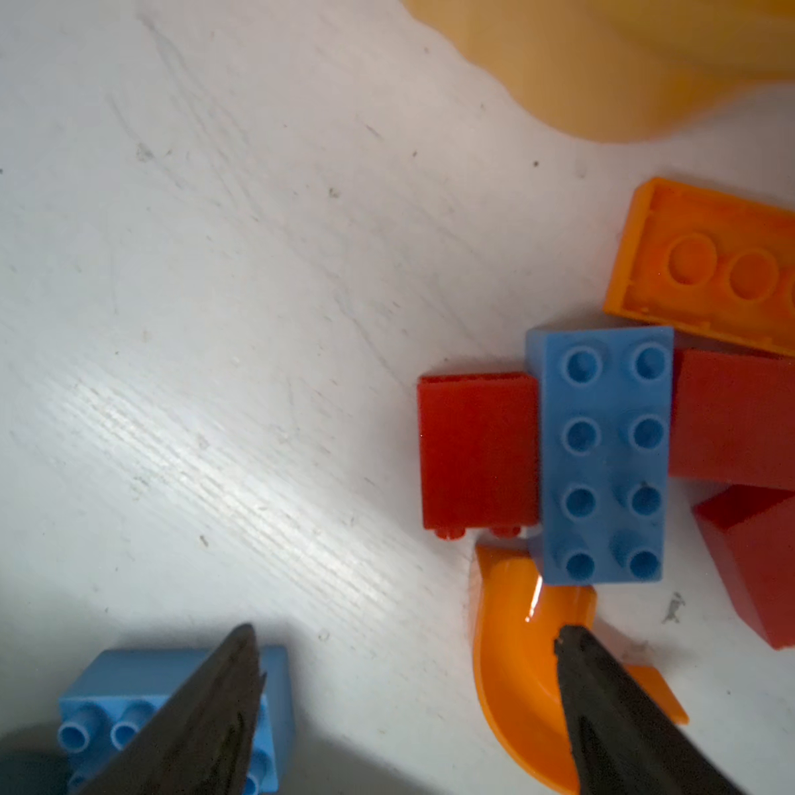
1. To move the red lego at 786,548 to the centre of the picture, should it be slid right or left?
left
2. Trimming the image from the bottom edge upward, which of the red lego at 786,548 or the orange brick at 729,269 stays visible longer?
the orange brick
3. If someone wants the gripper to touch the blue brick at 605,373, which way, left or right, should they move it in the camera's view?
right
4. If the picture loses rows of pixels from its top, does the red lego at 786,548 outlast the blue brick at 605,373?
yes
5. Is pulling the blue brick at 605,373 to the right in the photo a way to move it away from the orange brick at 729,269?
no
